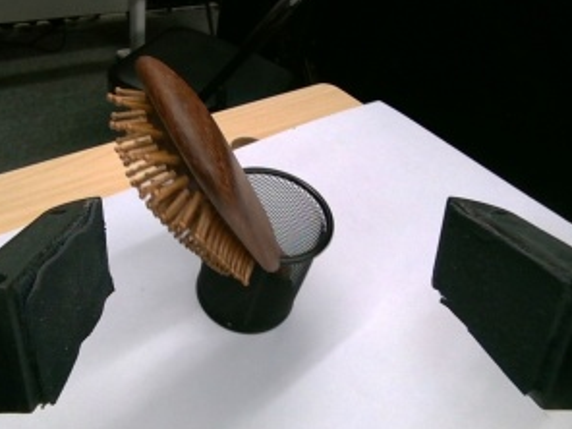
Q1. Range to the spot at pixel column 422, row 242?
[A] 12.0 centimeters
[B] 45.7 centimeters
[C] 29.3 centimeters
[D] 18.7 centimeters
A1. B

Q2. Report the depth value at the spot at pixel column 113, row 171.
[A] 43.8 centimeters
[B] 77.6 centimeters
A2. A

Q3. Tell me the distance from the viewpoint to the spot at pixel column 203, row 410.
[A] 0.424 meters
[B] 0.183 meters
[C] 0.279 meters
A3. C

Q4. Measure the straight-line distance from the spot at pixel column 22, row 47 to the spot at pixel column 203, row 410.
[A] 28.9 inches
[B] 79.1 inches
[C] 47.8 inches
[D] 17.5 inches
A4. B

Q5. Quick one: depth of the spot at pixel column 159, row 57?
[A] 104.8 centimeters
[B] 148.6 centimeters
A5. A

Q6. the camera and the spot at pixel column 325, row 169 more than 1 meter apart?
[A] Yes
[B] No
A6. B

